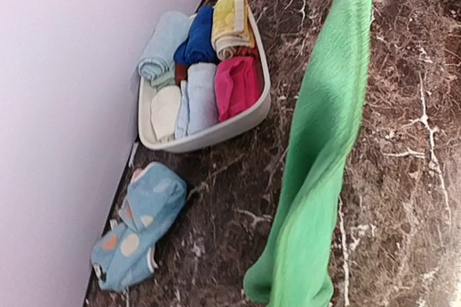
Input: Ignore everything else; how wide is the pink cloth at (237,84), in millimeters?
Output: 83 mm
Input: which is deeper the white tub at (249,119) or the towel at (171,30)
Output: the towel
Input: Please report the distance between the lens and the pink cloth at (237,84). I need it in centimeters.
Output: 53.5 cm
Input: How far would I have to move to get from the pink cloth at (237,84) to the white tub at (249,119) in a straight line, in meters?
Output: 0.075 m
